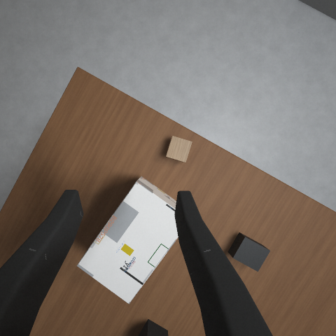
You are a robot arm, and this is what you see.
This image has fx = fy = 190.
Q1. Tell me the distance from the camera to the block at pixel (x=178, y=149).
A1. ~30.3 cm

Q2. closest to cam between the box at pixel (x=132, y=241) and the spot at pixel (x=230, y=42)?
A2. the box at pixel (x=132, y=241)

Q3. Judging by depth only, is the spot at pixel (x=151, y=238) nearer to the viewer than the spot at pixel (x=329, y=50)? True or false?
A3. true

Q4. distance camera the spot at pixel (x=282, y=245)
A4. ~34.1 cm

